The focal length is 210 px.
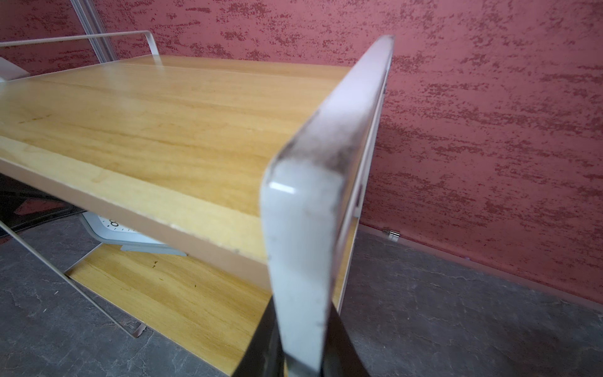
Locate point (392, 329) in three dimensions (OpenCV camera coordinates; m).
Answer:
(0.150, 0.214, 0.336)

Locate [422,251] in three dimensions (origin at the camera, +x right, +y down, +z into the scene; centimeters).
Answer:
(26.0, 13.0, 44.1)

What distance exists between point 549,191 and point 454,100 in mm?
202

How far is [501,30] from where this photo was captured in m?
0.261

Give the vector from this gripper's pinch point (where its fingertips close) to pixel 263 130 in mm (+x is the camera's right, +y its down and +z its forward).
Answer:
(-17, -75, 6)

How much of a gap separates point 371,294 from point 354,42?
394 mm

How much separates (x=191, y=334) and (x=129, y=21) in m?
0.659

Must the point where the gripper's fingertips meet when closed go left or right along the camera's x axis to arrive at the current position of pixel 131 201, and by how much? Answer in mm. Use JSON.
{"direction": "left", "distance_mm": 54}

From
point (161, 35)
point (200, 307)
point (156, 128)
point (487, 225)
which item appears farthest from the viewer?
point (161, 35)

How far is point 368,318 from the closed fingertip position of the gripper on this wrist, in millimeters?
317

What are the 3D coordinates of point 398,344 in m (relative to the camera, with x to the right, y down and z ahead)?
(0.152, 0.226, 0.320)

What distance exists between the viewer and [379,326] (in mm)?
339

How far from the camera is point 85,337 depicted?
1.080 feet

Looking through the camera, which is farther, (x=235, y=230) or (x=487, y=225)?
(x=487, y=225)

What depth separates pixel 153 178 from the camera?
76mm

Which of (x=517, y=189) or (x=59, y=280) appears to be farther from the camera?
(x=59, y=280)

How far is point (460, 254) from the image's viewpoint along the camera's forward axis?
455 millimetres

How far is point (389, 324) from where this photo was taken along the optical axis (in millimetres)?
341

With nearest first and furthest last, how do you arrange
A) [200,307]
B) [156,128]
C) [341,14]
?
[156,128]
[200,307]
[341,14]

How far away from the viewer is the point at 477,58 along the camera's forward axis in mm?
283

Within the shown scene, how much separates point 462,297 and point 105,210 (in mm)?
496

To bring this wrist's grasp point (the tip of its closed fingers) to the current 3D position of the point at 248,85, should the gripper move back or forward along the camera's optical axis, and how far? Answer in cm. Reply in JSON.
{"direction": "forward", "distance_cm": 6.3}

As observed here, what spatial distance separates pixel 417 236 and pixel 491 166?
0.643 ft

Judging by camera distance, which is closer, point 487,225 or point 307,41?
point 307,41

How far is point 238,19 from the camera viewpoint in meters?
0.389

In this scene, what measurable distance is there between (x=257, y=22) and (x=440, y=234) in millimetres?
530

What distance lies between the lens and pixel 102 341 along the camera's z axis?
0.325 m
